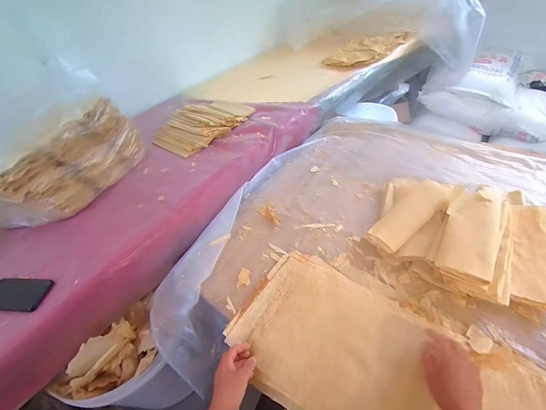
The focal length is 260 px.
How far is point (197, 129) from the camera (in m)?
0.978
